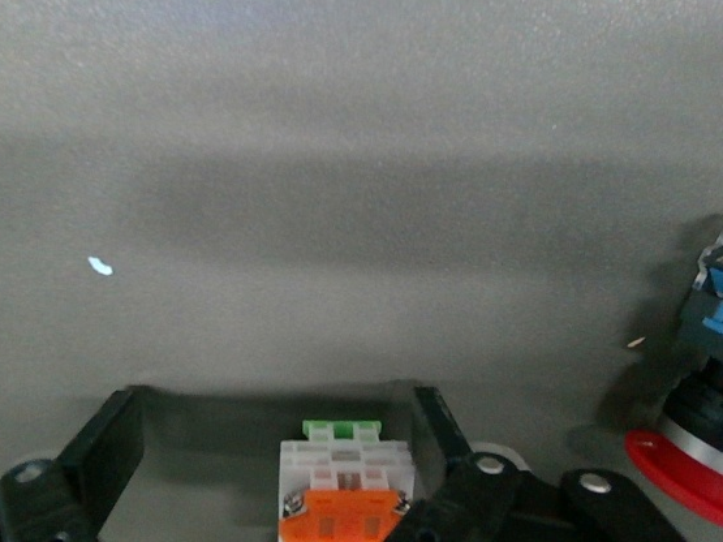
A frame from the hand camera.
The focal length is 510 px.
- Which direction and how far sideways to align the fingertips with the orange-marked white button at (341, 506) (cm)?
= right 1.9
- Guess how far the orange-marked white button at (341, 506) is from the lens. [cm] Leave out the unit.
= 13.0
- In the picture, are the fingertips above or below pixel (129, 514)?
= above
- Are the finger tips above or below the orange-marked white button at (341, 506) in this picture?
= above
